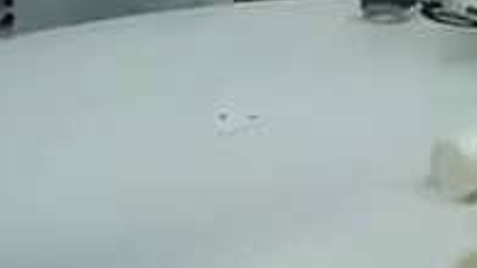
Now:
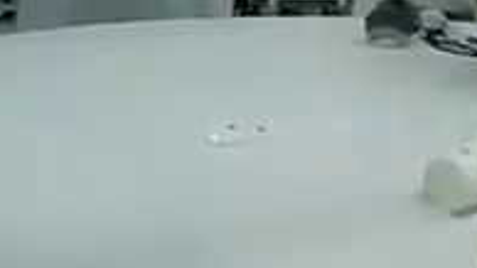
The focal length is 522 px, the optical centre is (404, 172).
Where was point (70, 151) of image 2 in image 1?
[66, 153]
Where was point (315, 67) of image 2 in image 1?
[312, 49]
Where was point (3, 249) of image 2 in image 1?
[3, 257]
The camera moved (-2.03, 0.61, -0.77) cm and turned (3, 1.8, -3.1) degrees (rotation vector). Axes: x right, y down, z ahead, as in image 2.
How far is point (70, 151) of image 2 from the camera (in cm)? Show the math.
Same point in image 1: (66, 153)
Lens distortion: too large to triangulate
Estimated depth ~ 46.5 cm
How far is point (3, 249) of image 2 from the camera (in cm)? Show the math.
Same point in image 1: (3, 257)
Lens distortion: too large to triangulate
Estimated depth ~ 31.8 cm
